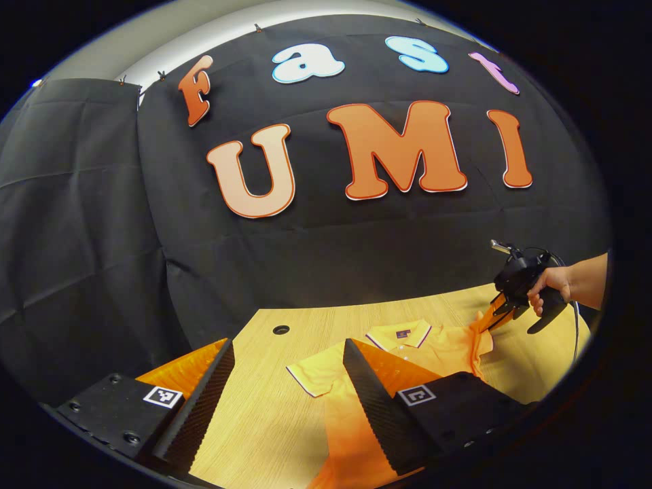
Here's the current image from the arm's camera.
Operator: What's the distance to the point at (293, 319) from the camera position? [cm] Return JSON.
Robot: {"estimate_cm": 71.1}
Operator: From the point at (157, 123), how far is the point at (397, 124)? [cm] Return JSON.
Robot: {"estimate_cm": 86.2}
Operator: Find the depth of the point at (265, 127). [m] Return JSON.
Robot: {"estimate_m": 0.554}
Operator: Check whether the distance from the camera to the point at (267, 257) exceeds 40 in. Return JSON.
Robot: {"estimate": false}
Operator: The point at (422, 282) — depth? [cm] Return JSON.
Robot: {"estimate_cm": 71.0}
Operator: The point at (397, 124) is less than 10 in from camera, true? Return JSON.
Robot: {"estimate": false}
